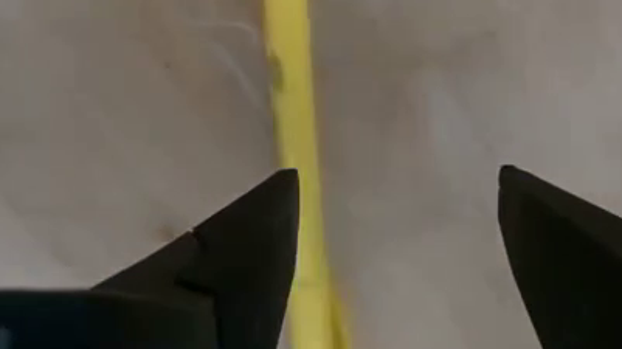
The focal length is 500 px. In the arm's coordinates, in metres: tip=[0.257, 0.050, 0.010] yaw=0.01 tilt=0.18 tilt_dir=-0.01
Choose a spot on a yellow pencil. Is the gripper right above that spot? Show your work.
Yellow pencil: at (293, 115)
Going straight down, the gripper lands at: (375, 144)
Error right in the picture: about -0.021 m
Error up in the picture: about 0.010 m
Picture right, in the arm's axes = (cos(yaw), sin(yaw)) = (cos(0.01), sin(0.01)) = (1.000, 0.010)
Picture up, in the arm's axes = (-sin(yaw), cos(yaw)) = (-0.010, 1.000)
Move = error right * picture right + error up * picture up = -0.021 * (1.000, 0.010) + 0.010 * (-0.010, 1.000) = (-0.021, 0.010) m
Goal = tip + move = (0.257, 0.050) + (-0.021, 0.010) = (0.236, 0.060) m
Length of the move = sqrt((-0.021)^2 + 0.010^2) = 0.023 m
Lined up (within 0.02 m)? 0.023 >= 0.02, so no
